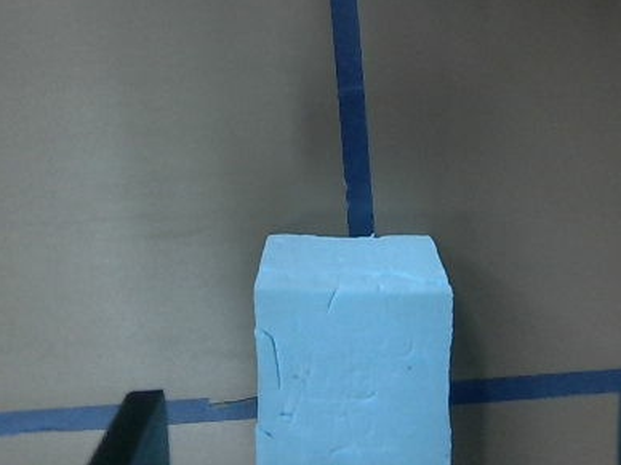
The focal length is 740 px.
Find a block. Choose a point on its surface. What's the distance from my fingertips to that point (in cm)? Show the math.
Where the fingertips would meet: at (388, 402), depth ≈ 16.0 cm
Block: at (352, 310), depth ≈ 22.3 cm
Ahead = object depth - fingertip depth = 22.3 - 16.0 = 6.3 cm
Right of the fingertips ≈ -0.6 cm
Down from the fingertips ≈ -0.5 cm
Straight-line distance = sqrt(ahead^2 + right^2 + down^2) = sqrt(6.3^2 + (-0.6)^2 + (-0.5)^2) = 6.3 cm
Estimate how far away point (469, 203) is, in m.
0.28
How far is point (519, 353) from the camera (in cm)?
28.8
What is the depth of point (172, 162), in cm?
27.8
